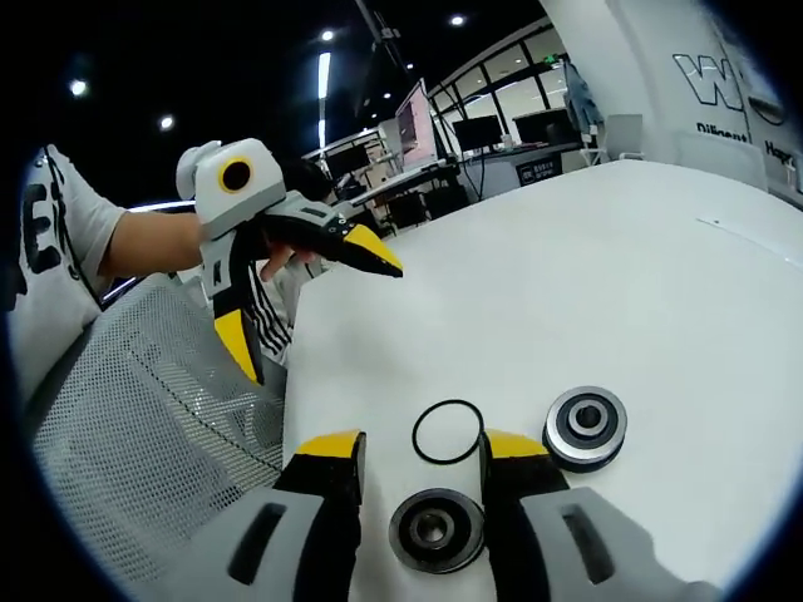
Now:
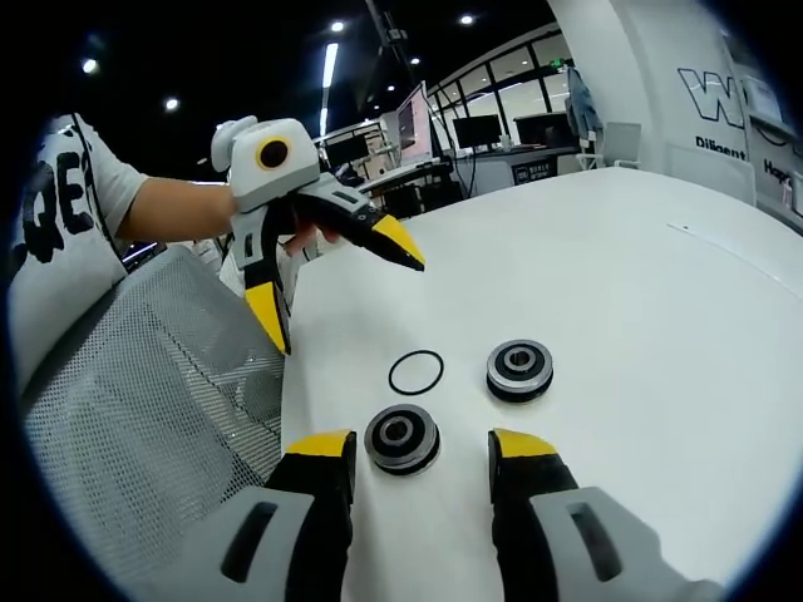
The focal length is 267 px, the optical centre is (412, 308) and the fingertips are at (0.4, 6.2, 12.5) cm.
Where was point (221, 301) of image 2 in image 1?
[206, 331]
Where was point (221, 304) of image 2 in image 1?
[206, 334]
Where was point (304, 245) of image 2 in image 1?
[286, 265]
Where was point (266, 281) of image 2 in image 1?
[234, 309]
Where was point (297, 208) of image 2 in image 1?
[267, 230]
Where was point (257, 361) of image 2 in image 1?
[245, 396]
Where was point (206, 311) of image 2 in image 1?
[188, 345]
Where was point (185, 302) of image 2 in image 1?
[167, 338]
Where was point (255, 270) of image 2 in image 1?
[223, 298]
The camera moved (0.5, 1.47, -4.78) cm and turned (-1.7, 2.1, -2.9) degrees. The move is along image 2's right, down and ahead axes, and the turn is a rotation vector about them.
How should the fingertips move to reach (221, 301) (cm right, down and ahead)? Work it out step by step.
In image 1: (206, 331)
Lens distortion: too large to triangulate
Depth ≈ 24.5 cm
Right of the camera ≈ -21.5 cm
Down from the camera ≈ -0.8 cm
From the fingertips = (right, down, depth) - fingertips = (-21.5, -0.8, 24.5) - (0.4, 6.2, 12.5) = (-21.9, -7.0, 12.0) cm
Between the fingers? no
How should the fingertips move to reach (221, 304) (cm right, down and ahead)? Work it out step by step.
In image 1: (206, 334)
Lens distortion: too large to triangulate
Depth ≈ 24.3 cm
Right of the camera ≈ -21.4 cm
Down from the camera ≈ -0.5 cm
From the fingertips = (right, down, depth) - fingertips = (-21.4, -0.5, 24.3) - (0.4, 6.2, 12.5) = (-21.8, -6.7, 11.8) cm
Between the fingers? no
